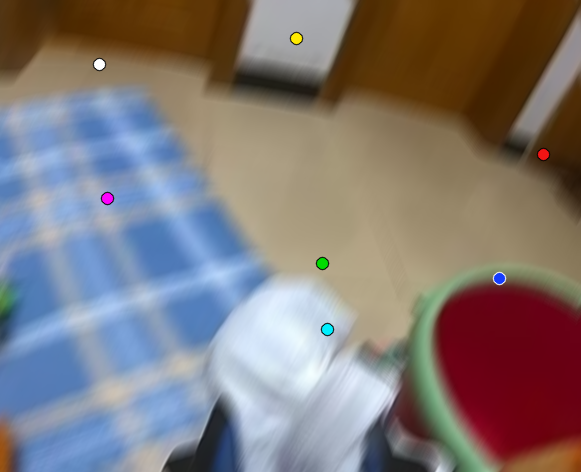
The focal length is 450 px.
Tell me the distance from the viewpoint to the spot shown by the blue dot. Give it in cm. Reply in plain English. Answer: The distance from the camera to the spot shown by the blue dot comes out to 39 cm.
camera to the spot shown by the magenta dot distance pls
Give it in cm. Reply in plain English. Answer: In this image, the depth of the spot shown by the magenta dot is roughly 29 cm.
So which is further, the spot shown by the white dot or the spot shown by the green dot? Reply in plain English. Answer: Out of the spot shown by the white dot and the spot shown by the green dot, the one further from the camera is the spot shown by the white dot.
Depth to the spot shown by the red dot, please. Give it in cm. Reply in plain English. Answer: In camera coordinates, the spot shown by the red dot has a depth of 213 cm.
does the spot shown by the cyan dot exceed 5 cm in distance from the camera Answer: yes
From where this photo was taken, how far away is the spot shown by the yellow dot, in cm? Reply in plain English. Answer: The spot shown by the yellow dot has a depth from the camera of 161 cm.
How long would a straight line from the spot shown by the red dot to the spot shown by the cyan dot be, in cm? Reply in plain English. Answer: The vector from the spot shown by the red dot to the spot shown by the cyan dot has a length of 248 cm.
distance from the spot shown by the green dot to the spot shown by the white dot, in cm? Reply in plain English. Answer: Taking depth into account, the spot shown by the green dot and the spot shown by the white dot are 130 cm apart.
